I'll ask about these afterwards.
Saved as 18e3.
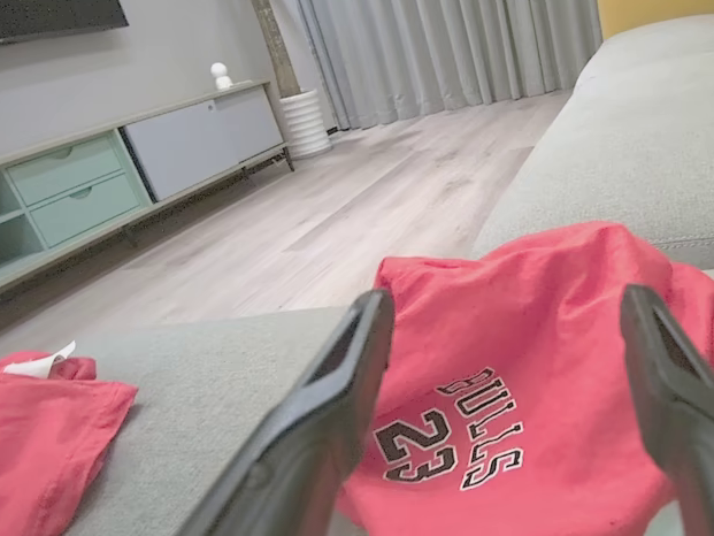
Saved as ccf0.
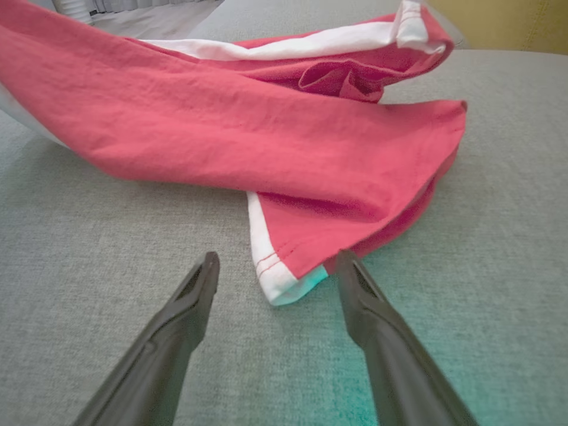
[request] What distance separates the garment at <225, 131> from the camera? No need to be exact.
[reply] 6 inches
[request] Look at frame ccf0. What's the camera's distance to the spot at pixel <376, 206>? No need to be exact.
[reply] 5 inches
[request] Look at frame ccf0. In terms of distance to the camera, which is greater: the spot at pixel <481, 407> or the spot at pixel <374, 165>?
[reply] the spot at pixel <374, 165>
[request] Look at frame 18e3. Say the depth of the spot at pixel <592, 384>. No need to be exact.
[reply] 8 inches
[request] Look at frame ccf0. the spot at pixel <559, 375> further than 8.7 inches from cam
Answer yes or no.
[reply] no
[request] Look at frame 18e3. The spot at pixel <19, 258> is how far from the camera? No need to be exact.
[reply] 86 inches
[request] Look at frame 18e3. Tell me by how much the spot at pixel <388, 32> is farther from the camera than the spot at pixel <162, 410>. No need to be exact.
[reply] 131 inches
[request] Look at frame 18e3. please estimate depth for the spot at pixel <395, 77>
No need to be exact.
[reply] 152 inches
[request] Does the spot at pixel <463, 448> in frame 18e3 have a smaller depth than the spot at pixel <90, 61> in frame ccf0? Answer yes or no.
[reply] no
